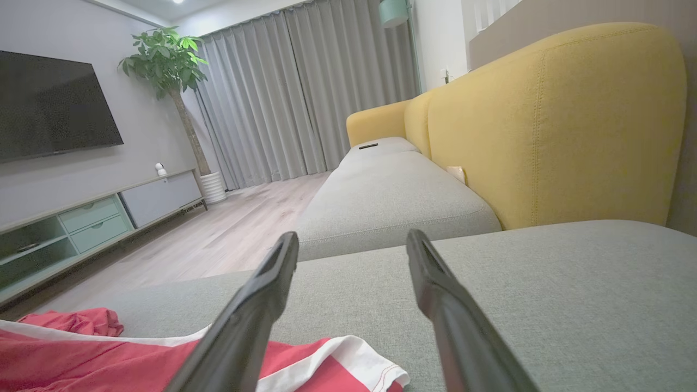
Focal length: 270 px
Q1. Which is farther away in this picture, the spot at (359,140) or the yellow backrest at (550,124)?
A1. the spot at (359,140)

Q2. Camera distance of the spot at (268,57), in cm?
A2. About 350.4 cm.

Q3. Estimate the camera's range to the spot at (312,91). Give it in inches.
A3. Its depth is about 142.4 in.

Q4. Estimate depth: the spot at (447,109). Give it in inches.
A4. I'd say 42.5 in.

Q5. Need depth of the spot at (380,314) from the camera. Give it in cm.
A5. The depth is 30.0 cm.

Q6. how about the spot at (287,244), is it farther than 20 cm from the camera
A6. no

